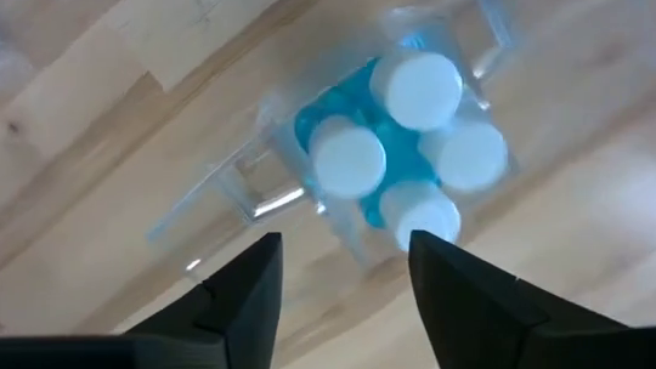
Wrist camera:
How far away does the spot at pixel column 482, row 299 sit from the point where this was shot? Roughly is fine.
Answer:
0.07 metres, roughly.
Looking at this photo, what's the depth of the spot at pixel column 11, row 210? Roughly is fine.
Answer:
0.20 metres from the camera.
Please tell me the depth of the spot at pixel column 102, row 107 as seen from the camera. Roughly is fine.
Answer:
Roughly 0.18 metres.
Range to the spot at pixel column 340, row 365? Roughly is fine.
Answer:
Maybe 0.27 metres.
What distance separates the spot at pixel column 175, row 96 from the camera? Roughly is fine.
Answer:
Depth: 0.19 metres.
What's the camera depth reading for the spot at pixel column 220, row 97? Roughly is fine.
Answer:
About 0.19 metres.
